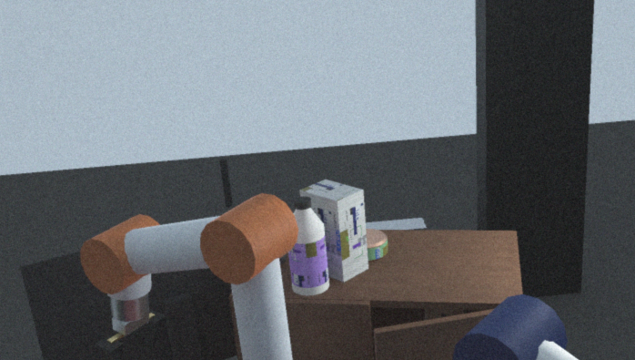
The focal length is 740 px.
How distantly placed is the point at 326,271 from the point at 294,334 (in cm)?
12.5

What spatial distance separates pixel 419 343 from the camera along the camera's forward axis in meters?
1.19

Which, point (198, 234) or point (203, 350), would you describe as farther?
point (203, 350)

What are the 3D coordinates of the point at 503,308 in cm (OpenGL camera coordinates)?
(25.3, -17.4, -100.3)

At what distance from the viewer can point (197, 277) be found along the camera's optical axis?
1.57 meters

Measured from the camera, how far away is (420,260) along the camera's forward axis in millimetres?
1397

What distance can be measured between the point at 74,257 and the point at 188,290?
25.0 centimetres

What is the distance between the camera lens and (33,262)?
4.629 ft

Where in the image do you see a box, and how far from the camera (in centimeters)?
[341, 227], 130.6 centimeters

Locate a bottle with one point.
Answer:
[308, 252]

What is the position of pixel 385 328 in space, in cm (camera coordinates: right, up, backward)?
(10.8, -23.7, -118.4)

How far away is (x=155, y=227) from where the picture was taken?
1.22 metres

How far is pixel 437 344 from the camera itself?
120.0 cm

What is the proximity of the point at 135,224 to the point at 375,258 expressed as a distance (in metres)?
0.45

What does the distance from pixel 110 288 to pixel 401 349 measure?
19.43 inches

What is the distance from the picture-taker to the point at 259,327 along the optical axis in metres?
1.12

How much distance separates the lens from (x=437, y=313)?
4.779ft
